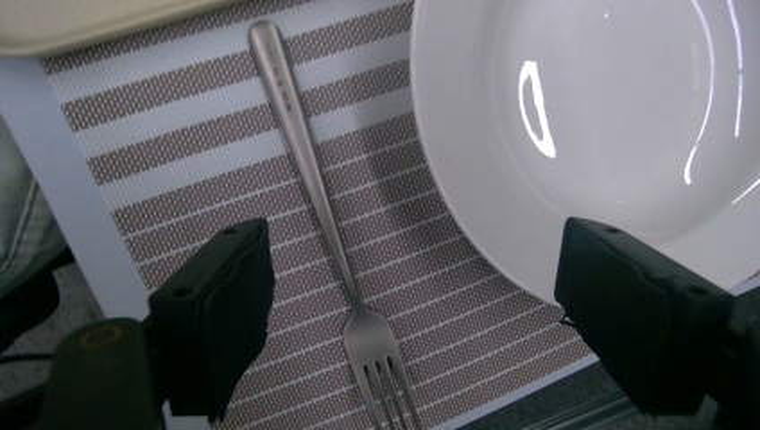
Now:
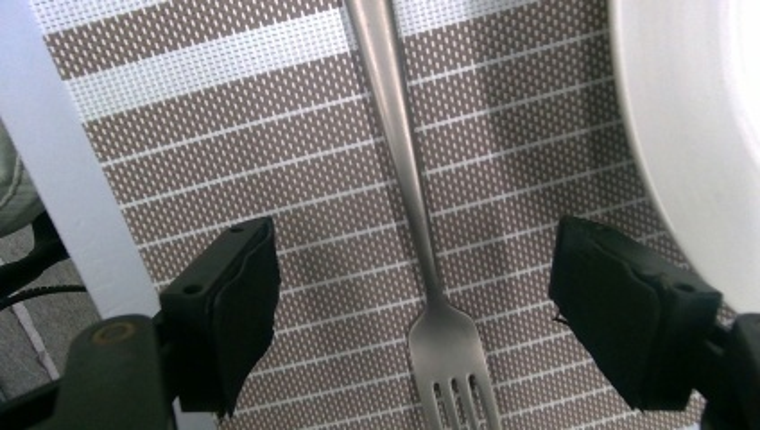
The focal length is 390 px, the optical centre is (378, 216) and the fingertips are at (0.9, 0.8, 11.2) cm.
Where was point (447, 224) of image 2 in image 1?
[359, 255]
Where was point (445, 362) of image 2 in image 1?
[369, 350]
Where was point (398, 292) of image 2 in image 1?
[333, 304]
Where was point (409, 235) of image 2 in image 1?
[335, 265]
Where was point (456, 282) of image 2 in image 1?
[370, 293]
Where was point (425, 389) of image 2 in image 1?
[358, 372]
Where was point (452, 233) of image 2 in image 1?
[364, 261]
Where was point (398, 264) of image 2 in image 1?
[331, 285]
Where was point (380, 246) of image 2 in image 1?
[317, 274]
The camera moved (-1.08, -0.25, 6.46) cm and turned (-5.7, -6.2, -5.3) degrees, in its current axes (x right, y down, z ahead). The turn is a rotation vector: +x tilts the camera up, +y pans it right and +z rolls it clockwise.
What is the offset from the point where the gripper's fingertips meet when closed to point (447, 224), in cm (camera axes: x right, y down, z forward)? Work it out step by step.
In image 1: (359, 255)
Lens distortion: small
With the camera's turn undone = (359, 255) rotated by (5.7, 6.2, 5.3) degrees = (399, 216)
Parallax in x = 399 - 447 = -48 px
Pixels from centre = 399 - 378 = 21 px
Depth = (focal length · move right - pixels from centre · move ahead) / parallax = (390 · (-1.08) - 21 · 6.46) / (-48) = (-421.2 - 135.66) / (-48) = -556.86 / (-48) = 11.6 cm
Right of the camera = (x - centre x) · depth / focal length = (447 - 378) · 11.6 / 390 = 2.1 cm
Down from the camera = (y - centre y) · depth / focal length = (224 - 216) · 11.6 / 390 = 0.2 cm
Offset = (right, down, depth) - fingertips = (2.1, 0.2, 11.6) - (0.9, 0.8, 11.2) = (1.2, -0.6, 0.4) cm
Between the fingers? maybe
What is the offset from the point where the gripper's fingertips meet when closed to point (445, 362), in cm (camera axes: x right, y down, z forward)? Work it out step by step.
In image 1: (369, 350)
Lens distortion: small
With the camera's turn undone = (369, 350) rotated by (5.7, 6.2, 5.3) degrees = (401, 309)
Parallax in y = 309 - 362 = -53 px
Pixels from centre = 309 - 216 = 93 px
Depth = (focal length · move down - pixels from centre · move ahead) / parallax = (390 · (-0.25) - 93 · 6.46) / (-53) = (-97.5 - 600.78) / (-53) = -698.28 / (-53) = 13.2 cm
Right of the camera = (x - centre x) · depth / focal length = (445 - 378) · 13.2 / 390 = 2.3 cm
Down from the camera = (y - centre y) · depth / focal length = (362 - 216) · 13.2 / 390 = 4.9 cm
Offset = (right, down, depth) - fingertips = (2.3, 4.9, 13.2) - (0.9, 0.8, 11.2) = (1.4, 4.1, 2.0) cm
Between the fingers? no
